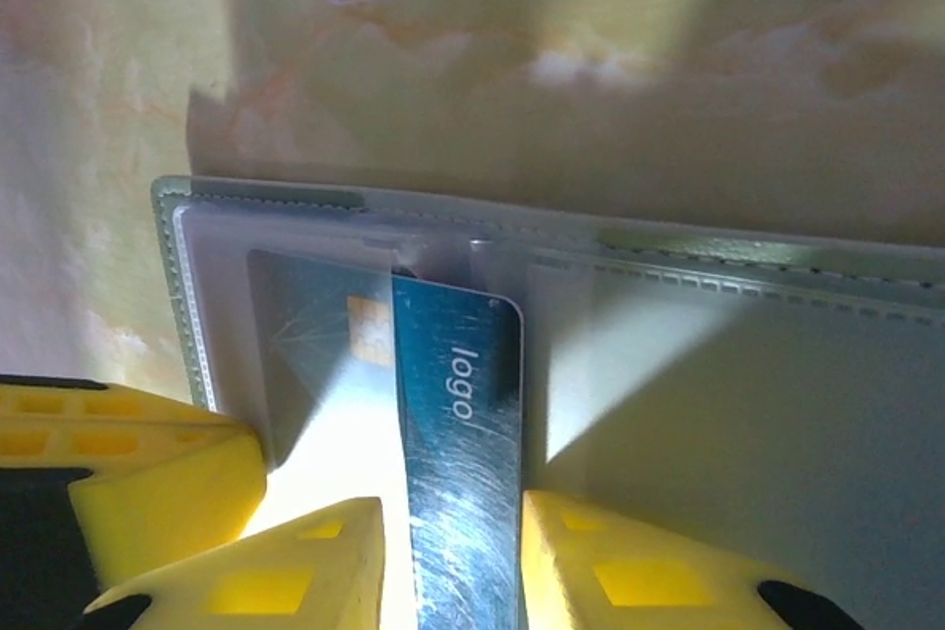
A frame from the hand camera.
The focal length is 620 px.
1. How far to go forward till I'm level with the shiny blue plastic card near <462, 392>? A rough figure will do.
Approximately 6mm.
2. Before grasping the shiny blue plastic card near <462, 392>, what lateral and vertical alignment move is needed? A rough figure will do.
1mm to the right, 19mm up.
